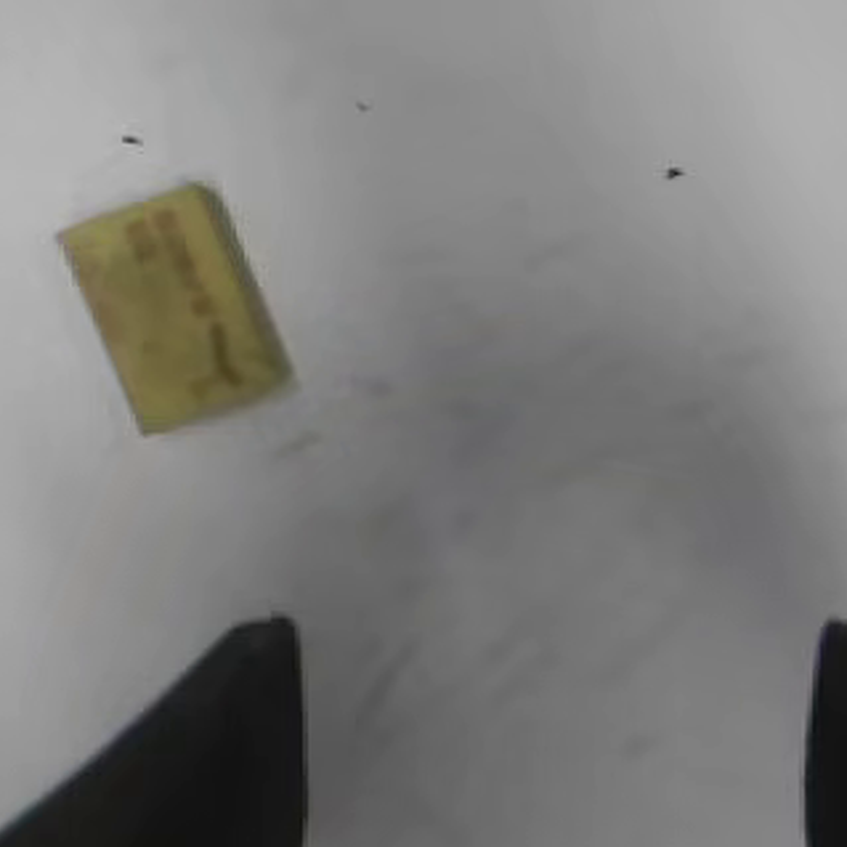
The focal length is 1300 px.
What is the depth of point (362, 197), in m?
0.200
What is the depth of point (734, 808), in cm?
21.7
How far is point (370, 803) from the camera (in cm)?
20.5
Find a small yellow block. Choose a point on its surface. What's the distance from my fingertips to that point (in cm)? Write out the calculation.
Where the fingertips would meet: at (556, 751), depth ≈ 12.0 cm
Small yellow block: at (168, 288), depth ≈ 18.4 cm
Forward = object depth − fingertip depth = 18.4 − 12.0 = 6.4 cm
Right of the fingertips ≈ -5.3 cm
Down from the fingertips ≈ -4.6 cm
Distance = √(forward² + right² + down²) = √(6.4² + (-5.3)² + (-4.6)²) = 9.5 cm
